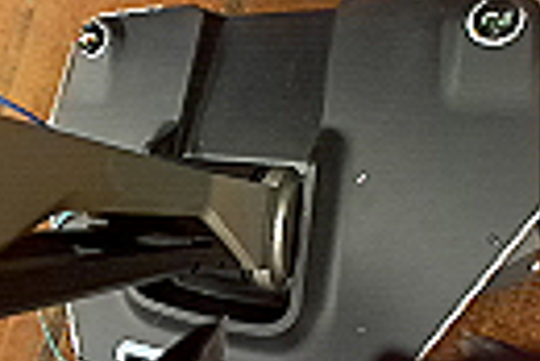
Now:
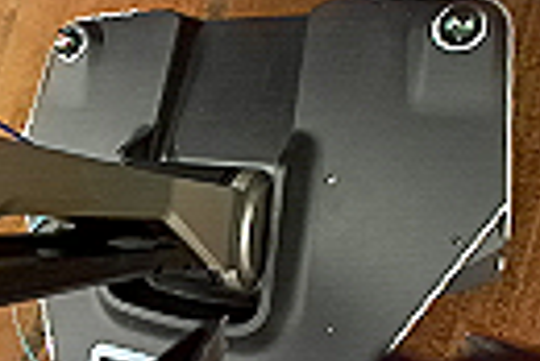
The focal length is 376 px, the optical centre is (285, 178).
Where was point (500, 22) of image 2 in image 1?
[538, 15]
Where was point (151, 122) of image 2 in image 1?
[176, 118]
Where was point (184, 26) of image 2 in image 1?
[208, 22]
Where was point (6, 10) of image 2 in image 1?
[23, 7]
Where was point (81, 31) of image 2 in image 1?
[103, 27]
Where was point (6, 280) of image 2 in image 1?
[56, 280]
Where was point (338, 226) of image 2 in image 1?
[369, 225]
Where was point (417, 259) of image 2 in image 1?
[452, 259]
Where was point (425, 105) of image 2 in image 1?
[460, 101]
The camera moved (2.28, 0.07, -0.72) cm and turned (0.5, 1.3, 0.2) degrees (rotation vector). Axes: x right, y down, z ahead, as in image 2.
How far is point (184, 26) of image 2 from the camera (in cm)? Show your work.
Match in image 1: (208, 22)
Lens distortion: small
Corrected for the turn = (208, 22) rotated by (-0.5, -1.3, -0.2) degrees = (199, 25)
Parallax in x = 199 - 184 = 15 px
Pixels from centre = 199 - 285 = -86 px
Depth = (focal length * move right - pixels from centre * move ahead) / parallax = (376 * 2.28 - (-86) * (-0.72)) / 15 = (857.28 - 61.92) / 15 = 795.36 / 15 = 53.0 cm
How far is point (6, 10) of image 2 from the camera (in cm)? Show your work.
Match in image 1: (23, 7)
Lens distortion: small
Corrected for the turn = (23, 7) rotated by (-0.5, -1.3, -0.2) degrees = (11, 9)
Parallax in x = 11 - 6 = 5 px, too small to triangulate
Estimated depth: about 103.4 cm
